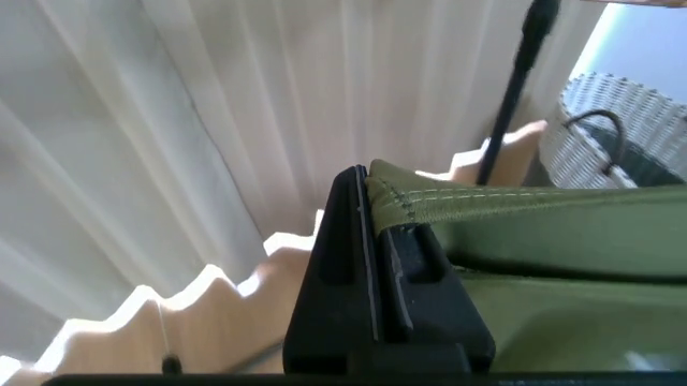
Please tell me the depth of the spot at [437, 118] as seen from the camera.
It's roughly 1.086 m from the lens.
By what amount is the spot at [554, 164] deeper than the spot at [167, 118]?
Roughly 0.193 m farther from the camera.
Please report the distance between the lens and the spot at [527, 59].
Depth: 0.460 m.
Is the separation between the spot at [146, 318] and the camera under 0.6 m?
No.
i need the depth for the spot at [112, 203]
Roughly 0.748 m.
